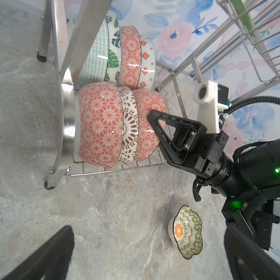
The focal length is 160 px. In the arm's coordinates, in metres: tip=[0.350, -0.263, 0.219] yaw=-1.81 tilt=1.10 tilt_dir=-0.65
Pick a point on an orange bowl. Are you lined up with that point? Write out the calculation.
Orange bowl: pixel (146, 131)
Where the gripper would land, going straight down: (66, 234)
Gap right in the picture ≈ 0.047 m
Gap up in the picture ≈ 0.120 m
Picture right, in the arm's axes = (cos(yaw), sin(yaw)) = (cos(-1.81), sin(-1.81)) = (-0.237, -0.972)
Picture up, in the arm's axes = (-sin(yaw), cos(yaw)) = (0.972, -0.237)
Move = gap right × picture right + gap up × picture up = 0.047 × (-0.237, -0.972) + 0.120 × (0.972, -0.237) = (0.106, -0.074) m
Goal = tip + move = (0.350, -0.263) + (0.106, -0.074) = (0.456, -0.337) m
Distance to move = √(0.106² + (-0.074)²) = 0.129 m
Lined up (within 0.02 m)? 0.129 ≥ 0.02, so no
